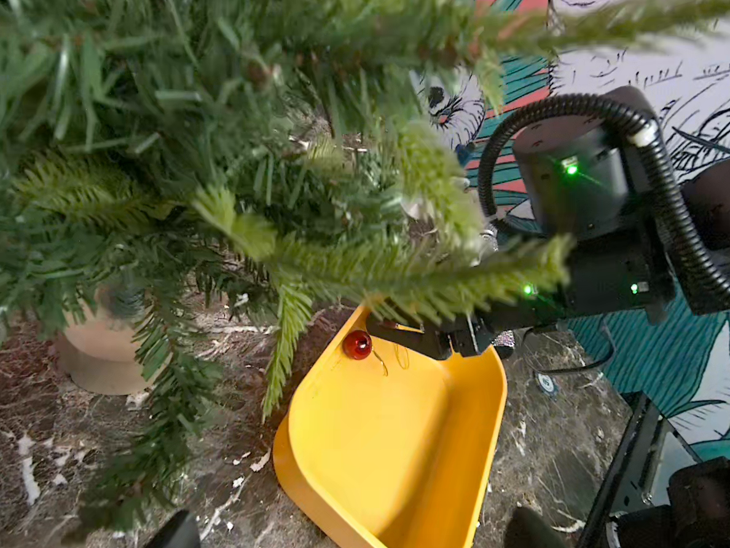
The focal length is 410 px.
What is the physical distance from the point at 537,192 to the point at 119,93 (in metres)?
0.21

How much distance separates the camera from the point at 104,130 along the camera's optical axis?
9.3 centimetres

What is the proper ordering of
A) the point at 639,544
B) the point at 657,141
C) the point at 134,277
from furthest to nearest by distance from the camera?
1. the point at 639,544
2. the point at 657,141
3. the point at 134,277

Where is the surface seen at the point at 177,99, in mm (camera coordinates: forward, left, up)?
(87, 40, 34)

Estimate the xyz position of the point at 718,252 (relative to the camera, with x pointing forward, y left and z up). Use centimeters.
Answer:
(21.7, -17.9, 1.0)

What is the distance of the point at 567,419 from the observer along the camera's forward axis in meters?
0.55

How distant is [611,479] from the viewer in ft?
1.70

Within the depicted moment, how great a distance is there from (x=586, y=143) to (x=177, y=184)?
0.653 feet

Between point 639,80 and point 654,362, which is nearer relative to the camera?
point 639,80

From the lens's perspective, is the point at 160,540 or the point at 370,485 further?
the point at 370,485

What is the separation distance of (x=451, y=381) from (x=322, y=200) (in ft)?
1.25

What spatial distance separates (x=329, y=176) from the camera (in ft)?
0.37

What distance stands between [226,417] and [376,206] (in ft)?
0.85

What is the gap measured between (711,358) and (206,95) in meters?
0.78

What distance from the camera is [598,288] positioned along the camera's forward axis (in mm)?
247

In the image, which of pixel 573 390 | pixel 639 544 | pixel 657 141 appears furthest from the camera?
pixel 573 390

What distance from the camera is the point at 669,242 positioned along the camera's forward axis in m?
0.22

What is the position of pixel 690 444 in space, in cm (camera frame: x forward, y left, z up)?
(66.5, -51.8, -25.6)

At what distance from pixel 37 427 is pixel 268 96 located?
0.27 m

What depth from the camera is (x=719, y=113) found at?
56.6cm

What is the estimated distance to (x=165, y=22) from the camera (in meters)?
0.08

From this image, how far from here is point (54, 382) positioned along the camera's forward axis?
0.27 metres

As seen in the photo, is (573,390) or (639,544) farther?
(573,390)
